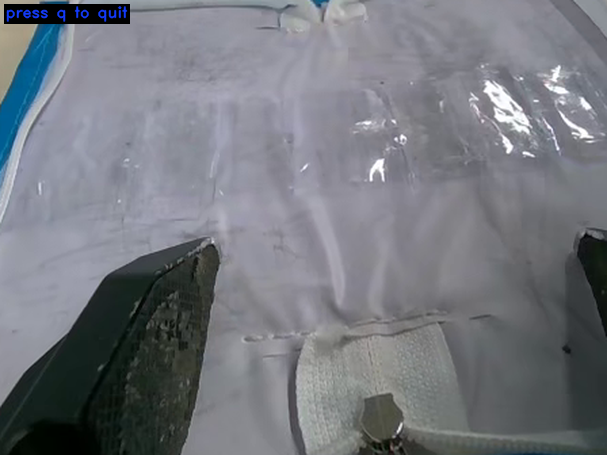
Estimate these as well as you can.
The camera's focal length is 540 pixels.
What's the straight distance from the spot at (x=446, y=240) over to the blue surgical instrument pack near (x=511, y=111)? 1.8 inches.
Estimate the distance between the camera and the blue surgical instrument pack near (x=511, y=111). 5.1 inches.
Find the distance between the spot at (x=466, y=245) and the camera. 4.2 inches.
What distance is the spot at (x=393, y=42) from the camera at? 6.1 inches.
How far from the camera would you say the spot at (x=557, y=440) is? 3.2 inches.
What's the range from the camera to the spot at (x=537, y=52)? 5.7 inches.
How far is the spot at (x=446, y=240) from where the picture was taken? 4.2 inches.
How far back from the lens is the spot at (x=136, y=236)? 4.6 inches.
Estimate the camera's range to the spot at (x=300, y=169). 4.9 inches.
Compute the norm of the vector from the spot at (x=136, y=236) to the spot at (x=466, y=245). 2.7 inches.
